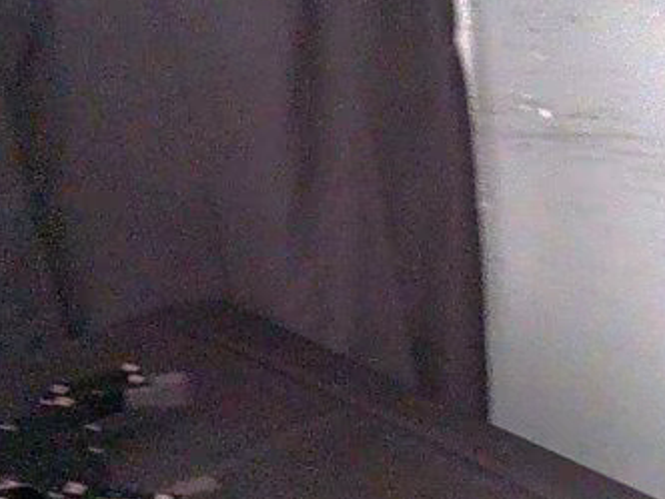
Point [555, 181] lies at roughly 86.8 centimeters from the camera.
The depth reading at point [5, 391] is 75.9 centimeters.
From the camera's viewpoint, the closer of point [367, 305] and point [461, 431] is point [461, 431].
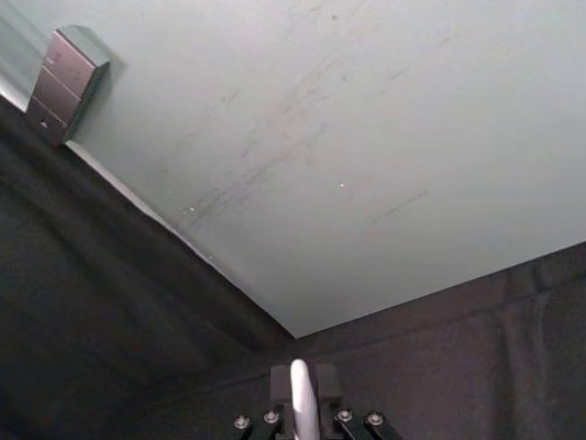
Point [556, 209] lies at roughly 66.9 centimeters from the camera.
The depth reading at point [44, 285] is 88.0 centimeters.
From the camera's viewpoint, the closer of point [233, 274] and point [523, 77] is point [523, 77].
